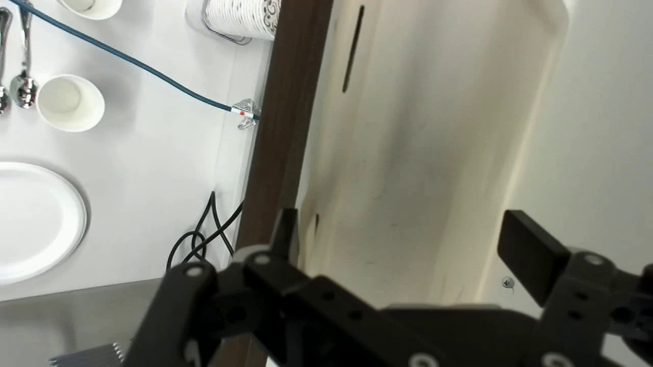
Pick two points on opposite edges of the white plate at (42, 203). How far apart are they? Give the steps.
Physical span ~ 20.4 cm
Edges: (43, 167), (43, 272)
Span in the image = 272 - 167 = 105 px
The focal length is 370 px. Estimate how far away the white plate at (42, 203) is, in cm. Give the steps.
Depth = focal length * physical span / span in the image = 370 * 20.4 / 105 = 71.9 cm
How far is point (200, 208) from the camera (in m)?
0.917
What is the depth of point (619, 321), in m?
0.114
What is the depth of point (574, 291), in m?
0.093
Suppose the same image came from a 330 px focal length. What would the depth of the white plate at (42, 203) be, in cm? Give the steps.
Depth = focal length * physical span / span in the image = 330 * 20.4 / 105 = 64.1 cm
